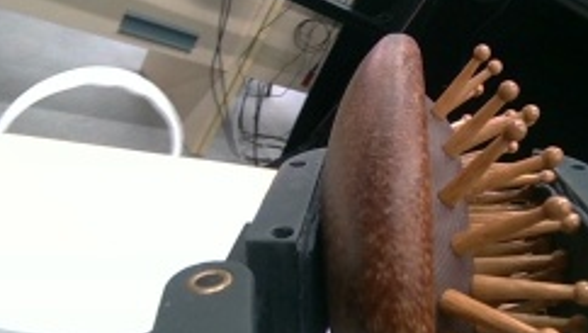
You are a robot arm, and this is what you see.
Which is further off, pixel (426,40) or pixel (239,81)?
pixel (239,81)

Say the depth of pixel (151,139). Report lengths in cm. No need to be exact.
180 cm

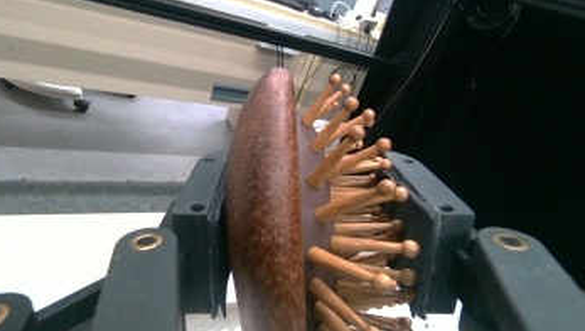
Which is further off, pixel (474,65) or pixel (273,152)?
pixel (474,65)

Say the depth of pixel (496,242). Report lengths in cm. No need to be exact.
7 cm

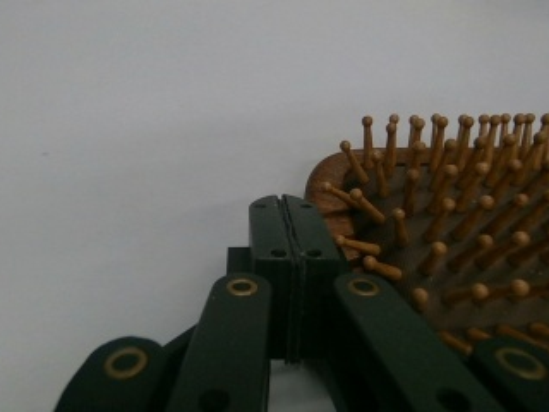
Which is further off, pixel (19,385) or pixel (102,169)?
pixel (102,169)

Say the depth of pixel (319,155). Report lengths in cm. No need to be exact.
15 cm

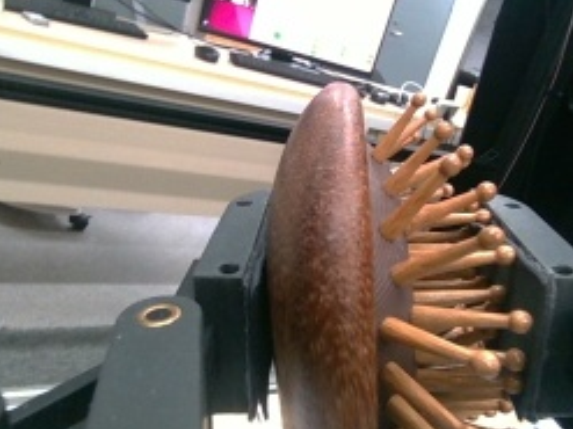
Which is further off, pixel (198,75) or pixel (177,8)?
pixel (177,8)

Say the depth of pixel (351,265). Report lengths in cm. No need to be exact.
7 cm

